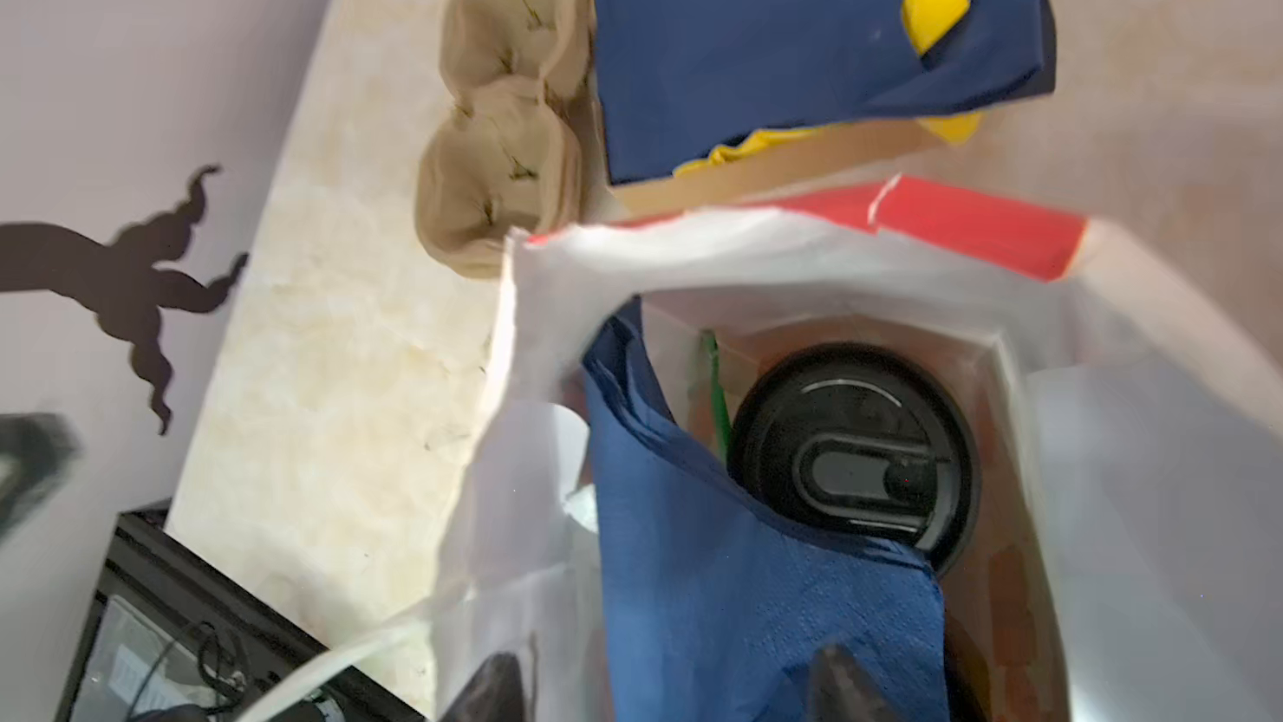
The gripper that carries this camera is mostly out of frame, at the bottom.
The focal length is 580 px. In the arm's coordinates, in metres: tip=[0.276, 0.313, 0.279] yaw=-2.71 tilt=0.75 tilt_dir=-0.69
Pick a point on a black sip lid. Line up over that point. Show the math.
Black sip lid: pixel (854, 456)
Going straight down, the gripper lands at: (828, 528)
Error right in the image ≈ 0.025 m
Error up in the image ≈ 0.036 m
Image right, in the arm's axes = (cos(yaw), sin(yaw)) = (cos(-2.71), sin(-2.71)) = (-0.908, -0.418)
Image up, in the arm's axes = (-sin(yaw), cos(yaw)) = (0.418, -0.908)
Move = error right · image right + error up · image up = 0.025 · (-0.908, -0.418) + 0.036 · (0.418, -0.908) = (-0.008, -0.043) m
Goal = tip + move = (0.276, 0.313) + (-0.008, -0.043) = (0.268, 0.270) m
Length of the move = √((-0.008)² + (-0.043)²) = 0.044 m
Lined up already (within 0.02 m)? 0.044 ≥ 0.02, so no
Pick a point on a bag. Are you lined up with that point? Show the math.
Bag: pixel (1205, 527)
Going straight down, the gripper lands at: (828, 528)
Error right in the image ≈ 0.085 m
Error up in the image ≈ 0.022 m
Image right, in the arm's axes = (cos(yaw), sin(yaw)) = (cos(-2.71), sin(-2.71)) = (-0.908, -0.418)
Image up, in the arm's axes = (-sin(yaw), cos(yaw)) = (0.418, -0.908)
Move = error right · image right + error up · image up = 0.085 · (-0.908, -0.418) + 0.022 · (0.418, -0.908) = (-0.068, -0.056) m
Goal = tip + move = (0.276, 0.313) + (-0.068, -0.056) = (0.208, 0.257) m
Length of the move = √((-0.068)² + (-0.056)²) = 0.088 m
Lined up (within 0.02 m)? 0.088 ≥ 0.02, so no
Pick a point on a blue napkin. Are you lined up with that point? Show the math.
Blue napkin: pixel (719, 573)
Going straight down, the gripper lands at: (828, 528)
Error right in the image ≈ -0.007 m
Error up in the image ≈ 0.006 m (measured in the arm's xy plane; from this camera angle, the point appears below the landing spot)
Image right, in the arm's axes = (cos(yaw), sin(yaw)) = (cos(-2.71), sin(-2.71)) = (-0.908, -0.418)
Image up, in the arm's axes = (-sin(yaw), cos(yaw)) = (0.418, -0.908)
Move = error right · image right + error up · image up = -0.007 · (-0.908, -0.418) + 0.006 · (0.418, -0.908) = (0.009, -0.003) m
Goal = tip + move = (0.276, 0.313) + (0.009, -0.003) = (0.285, 0.310) m
Length of the move = √(0.009² + (-0.003)²) = 0.009 m
Lined up (within 0.02 m)? 0.009 < 0.02, so yes
